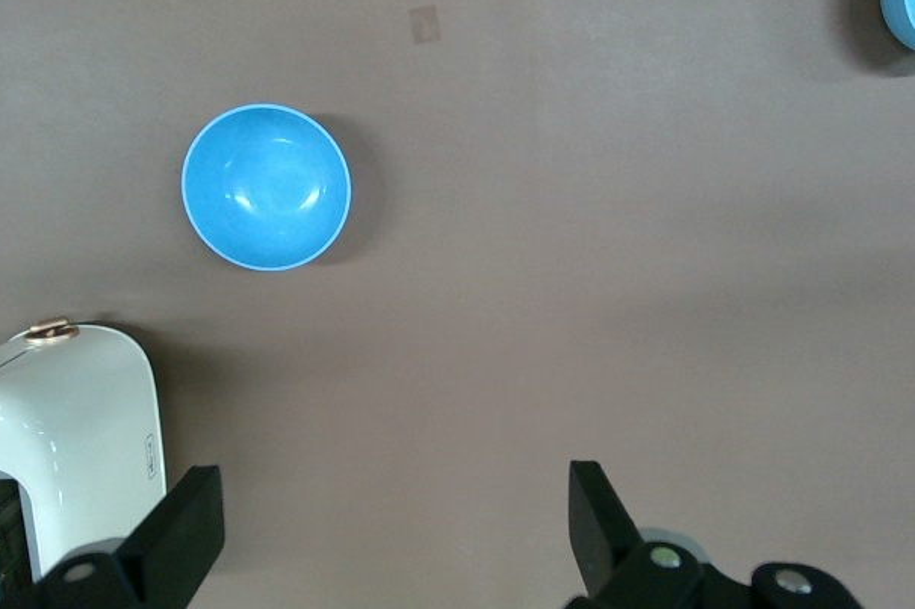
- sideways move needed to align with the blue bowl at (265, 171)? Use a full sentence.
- To line the gripper up with the blue bowl at (265, 171), it needs to move 141 mm to the left.
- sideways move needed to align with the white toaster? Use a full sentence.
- To line the gripper up with the white toaster, it needs to move 249 mm to the left.
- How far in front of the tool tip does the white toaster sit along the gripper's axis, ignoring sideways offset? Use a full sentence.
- The remaining forward travel before the fingers are even with the white toaster is 224 mm.
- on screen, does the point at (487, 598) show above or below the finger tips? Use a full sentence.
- In the photo, the point at (487, 598) is below the finger tips.
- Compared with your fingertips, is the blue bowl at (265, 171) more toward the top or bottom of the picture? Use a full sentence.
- The blue bowl at (265, 171) is closer to the top edge than the fingertips.
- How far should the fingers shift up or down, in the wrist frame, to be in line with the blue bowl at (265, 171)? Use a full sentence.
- To line the gripper up with the blue bowl at (265, 171) in its own frame, it must move 103 mm up.
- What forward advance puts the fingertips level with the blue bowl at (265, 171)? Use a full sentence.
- The forward offset of the blue bowl at (265, 171) from the gripper's fingertips along the gripper's axis is 364 mm.
